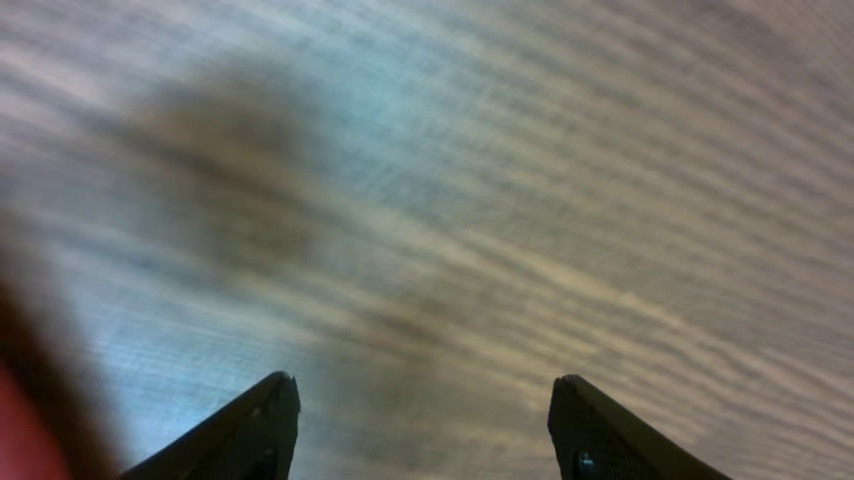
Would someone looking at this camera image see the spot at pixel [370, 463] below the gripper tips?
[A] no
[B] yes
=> B
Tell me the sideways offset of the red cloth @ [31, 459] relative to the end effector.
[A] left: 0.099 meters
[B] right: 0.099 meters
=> A
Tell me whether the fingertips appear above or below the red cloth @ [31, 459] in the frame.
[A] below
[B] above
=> B
